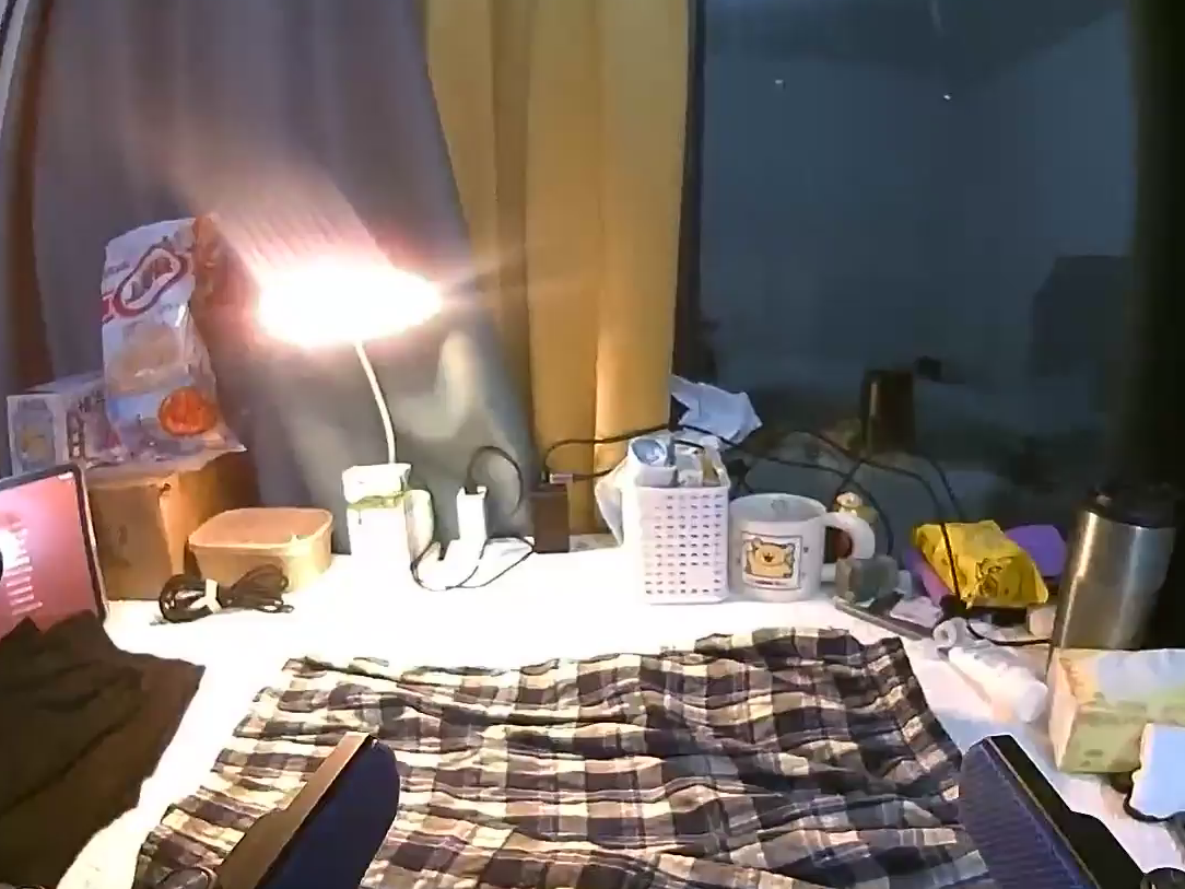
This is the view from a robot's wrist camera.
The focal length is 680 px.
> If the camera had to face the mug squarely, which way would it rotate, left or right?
right
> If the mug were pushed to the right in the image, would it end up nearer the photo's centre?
no
